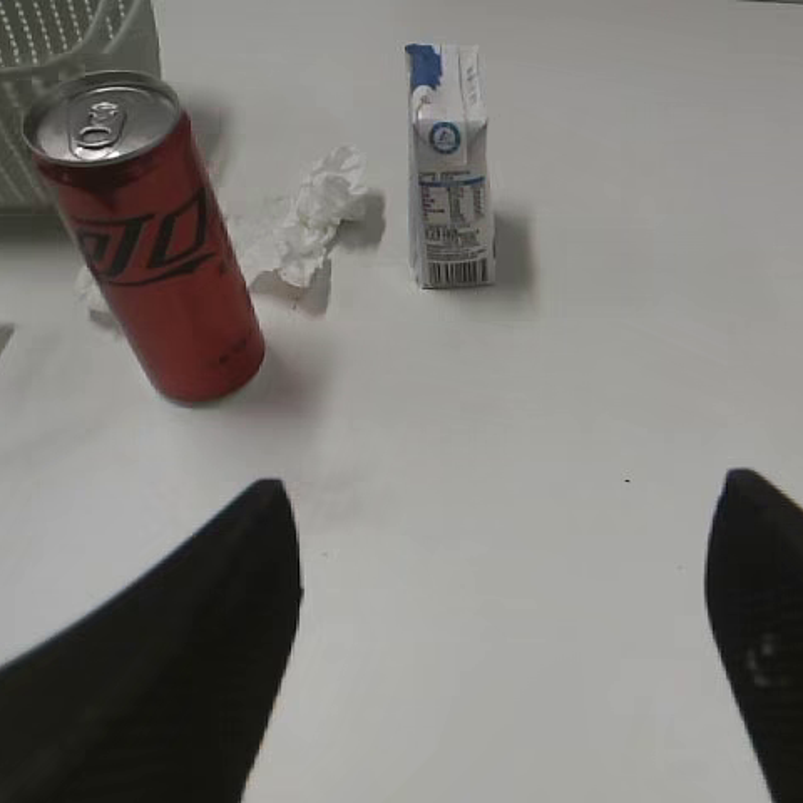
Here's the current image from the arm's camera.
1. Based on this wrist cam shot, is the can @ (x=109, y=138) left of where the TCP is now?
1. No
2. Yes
2
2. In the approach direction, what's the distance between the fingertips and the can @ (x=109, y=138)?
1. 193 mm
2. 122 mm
1
